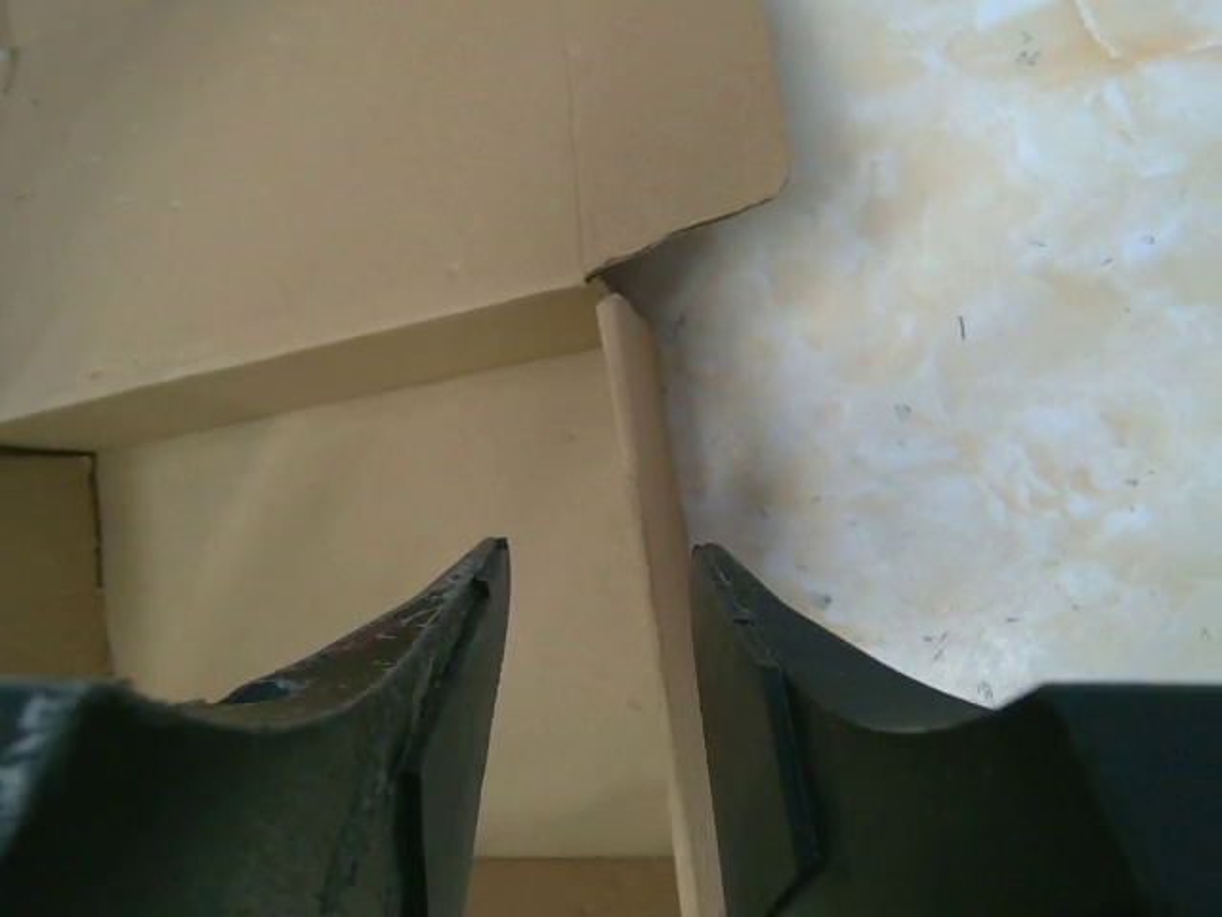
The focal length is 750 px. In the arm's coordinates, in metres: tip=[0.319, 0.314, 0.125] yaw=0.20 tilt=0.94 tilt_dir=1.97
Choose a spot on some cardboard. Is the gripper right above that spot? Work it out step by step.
Cardboard: at (281, 205)
Going straight down, the gripper lands at: (649, 547)
Offset right in the image ≈ -0.123 m
Offset up in the image ≈ 0.108 m
Image right, in the arm's axes = (cos(yaw), sin(yaw)) = (cos(0.20), sin(0.20)) = (0.980, 0.199)
Image up, in the arm's axes = (-sin(yaw), cos(yaw)) = (-0.199, 0.980)
Move = offset right * image right + offset up * image up = -0.123 * (0.980, 0.199) + 0.108 * (-0.199, 0.980) = (-0.142, 0.081) m
New position = tip + move = (0.319, 0.314) + (-0.142, 0.081) = (0.177, 0.395) m
Length of the move = sqrt((-0.142)^2 + 0.081^2) = 0.163 m
Lined up (within 0.02 m)? 0.163 >= 0.02, so no
